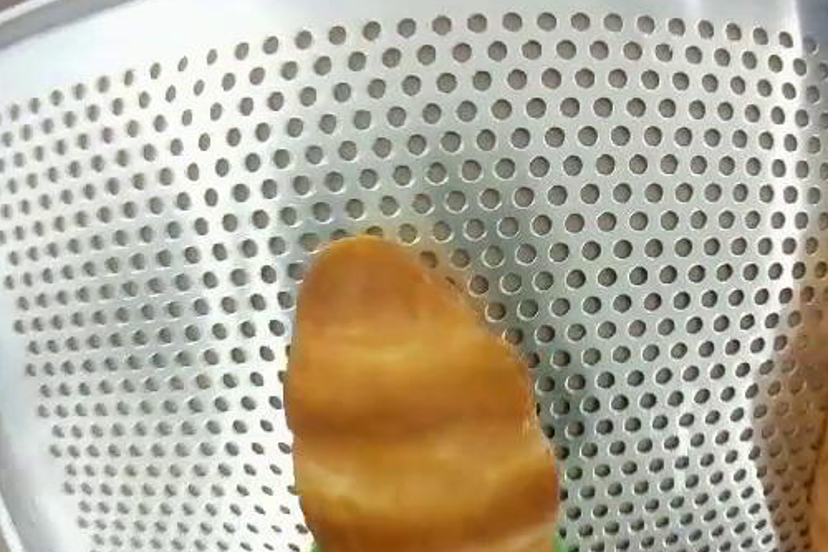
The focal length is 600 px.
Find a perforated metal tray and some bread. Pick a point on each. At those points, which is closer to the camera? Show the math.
Perforated metal tray: pixel (661, 150), depth ≈ 13.4 cm
Bread: pixel (426, 476), depth ≈ 9.5 cm
Comparison: 9.5 < 13.4
Closer to the camera: bread
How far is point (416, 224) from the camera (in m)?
0.14
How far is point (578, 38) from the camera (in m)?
0.12
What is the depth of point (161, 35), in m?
0.12
